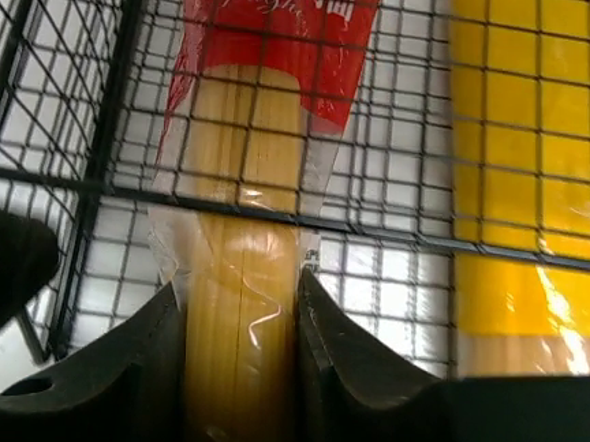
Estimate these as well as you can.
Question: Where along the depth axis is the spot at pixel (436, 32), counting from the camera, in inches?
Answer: 8.9 inches

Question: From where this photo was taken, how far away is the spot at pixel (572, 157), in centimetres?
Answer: 18.3 centimetres

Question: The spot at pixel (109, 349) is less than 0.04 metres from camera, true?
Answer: no

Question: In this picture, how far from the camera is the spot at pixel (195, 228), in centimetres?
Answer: 11.6 centimetres

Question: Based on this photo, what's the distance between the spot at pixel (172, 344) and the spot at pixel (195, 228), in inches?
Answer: 1.0 inches

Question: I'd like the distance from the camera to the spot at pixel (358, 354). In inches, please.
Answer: 3.4 inches

